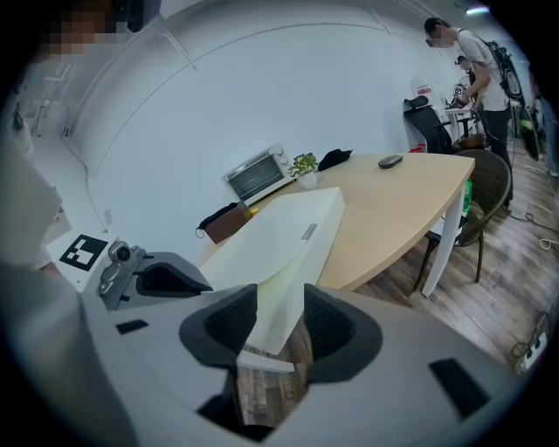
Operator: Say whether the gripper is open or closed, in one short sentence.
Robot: The gripper is open, with a gap between its two dark fingers.
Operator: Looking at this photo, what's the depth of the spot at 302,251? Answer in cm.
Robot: 16.4 cm
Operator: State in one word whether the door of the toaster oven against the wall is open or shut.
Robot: Shut
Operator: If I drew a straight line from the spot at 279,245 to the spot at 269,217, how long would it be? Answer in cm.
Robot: 12.3 cm
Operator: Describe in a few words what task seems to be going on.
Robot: Handling a large white box
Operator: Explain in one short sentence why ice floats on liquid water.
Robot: Ice floats because it is less dense than liquid water.
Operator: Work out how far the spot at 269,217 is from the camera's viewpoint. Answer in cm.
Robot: 30.3 cm
